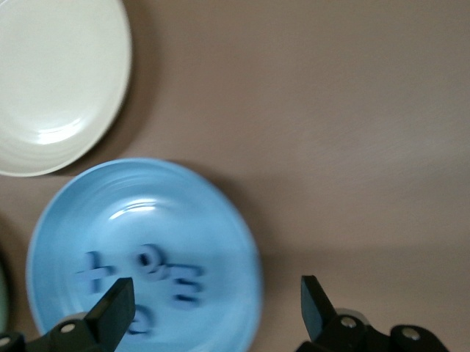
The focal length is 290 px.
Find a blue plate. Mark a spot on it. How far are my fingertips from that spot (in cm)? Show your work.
Where the fingertips would meet: at (217, 280), depth: about 16.4 cm
Blue plate: at (142, 219), depth: about 25.1 cm
Ahead = object depth - fingertip depth = 25.1 - 16.4 = 8.7 cm
Right of the fingertips: about -7.2 cm
Down from the fingertips: about -2.2 cm
Distance = sqrt(ahead^2 + right^2 + down^2) = sqrt(8.7^2 + (-7.2)^2 + (-2.2)^2) = 11.5 cm
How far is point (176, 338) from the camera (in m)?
0.245
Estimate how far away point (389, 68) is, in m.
0.222
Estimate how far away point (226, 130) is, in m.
0.243
